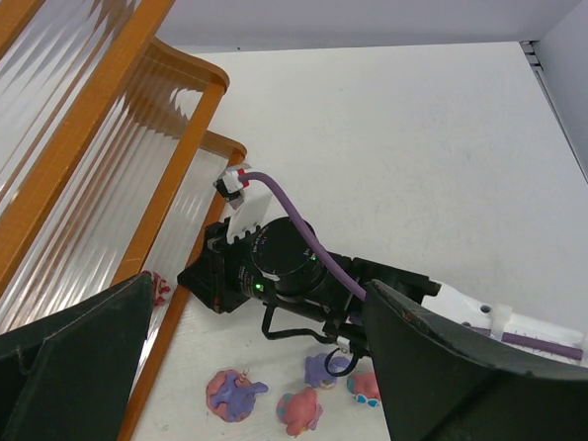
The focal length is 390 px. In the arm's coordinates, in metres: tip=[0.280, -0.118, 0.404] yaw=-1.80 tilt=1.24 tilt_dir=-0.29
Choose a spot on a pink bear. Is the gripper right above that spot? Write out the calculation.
Pink bear: at (298, 410)
Where the gripper would land: (210, 354)
Error right in the image ≈ 0.105 m
Error up in the image ≈ -0.065 m
Image right, in the arm's axes = (cos(yaw), sin(yaw)) = (cos(-1.80), sin(-1.80)) = (-0.227, -0.974)
Image up, in the arm's axes = (-sin(yaw), cos(yaw)) = (0.974, -0.227)
Move = error right × image right + error up × image up = 0.105 × (-0.227, -0.974) + (-0.065) × (0.974, -0.227) = (-0.087, -0.088) m
Target = tip + move = (0.280, -0.118) + (-0.087, -0.088) = (0.193, -0.206) m
Distance to move = √((-0.087)² + (-0.088)²) = 0.124 m
Lined up (within 0.02 m)? 0.124 ≥ 0.02, so no
